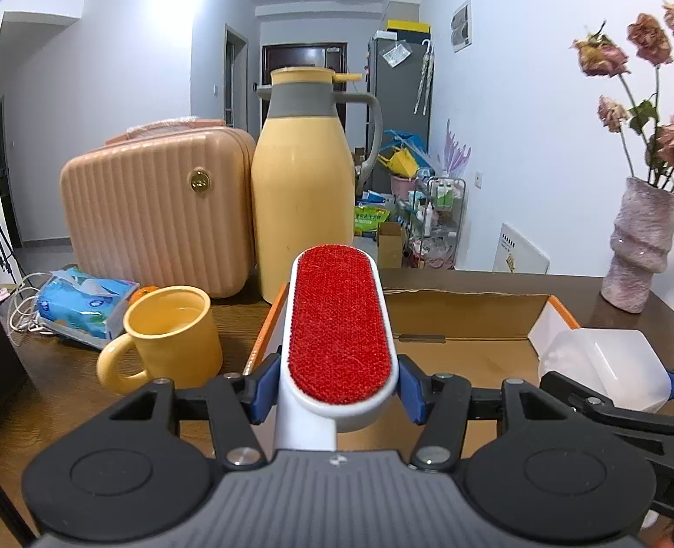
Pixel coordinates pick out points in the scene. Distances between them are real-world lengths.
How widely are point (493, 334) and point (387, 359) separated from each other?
0.296 meters

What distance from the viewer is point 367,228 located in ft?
8.680

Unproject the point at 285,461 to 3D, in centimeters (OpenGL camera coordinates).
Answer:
(-1.0, -3.8, -5.8)

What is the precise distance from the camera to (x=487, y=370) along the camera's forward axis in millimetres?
326

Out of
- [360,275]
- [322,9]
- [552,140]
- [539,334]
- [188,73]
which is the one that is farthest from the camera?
[322,9]

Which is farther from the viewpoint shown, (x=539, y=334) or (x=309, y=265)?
(x=539, y=334)

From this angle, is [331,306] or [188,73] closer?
[331,306]

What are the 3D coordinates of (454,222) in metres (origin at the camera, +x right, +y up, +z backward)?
(0.744, 0.327, -1.944)

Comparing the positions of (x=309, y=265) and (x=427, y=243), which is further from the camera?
(x=427, y=243)

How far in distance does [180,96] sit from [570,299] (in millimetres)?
2725

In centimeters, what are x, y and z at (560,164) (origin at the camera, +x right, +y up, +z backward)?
(80.0, 39.8, -91.4)

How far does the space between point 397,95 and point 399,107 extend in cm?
11.8

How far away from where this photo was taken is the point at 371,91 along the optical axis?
8.235 ft

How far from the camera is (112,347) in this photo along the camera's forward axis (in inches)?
9.59

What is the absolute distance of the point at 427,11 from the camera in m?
2.263

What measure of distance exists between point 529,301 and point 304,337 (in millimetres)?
321

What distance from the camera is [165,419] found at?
0.071m

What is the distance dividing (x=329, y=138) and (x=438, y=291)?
22.0 cm

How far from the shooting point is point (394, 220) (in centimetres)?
257.4

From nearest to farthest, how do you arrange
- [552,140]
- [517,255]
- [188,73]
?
[552,140] < [517,255] < [188,73]

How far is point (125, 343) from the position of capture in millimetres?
252

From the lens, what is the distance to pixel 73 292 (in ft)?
1.038

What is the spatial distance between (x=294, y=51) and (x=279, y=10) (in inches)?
26.55
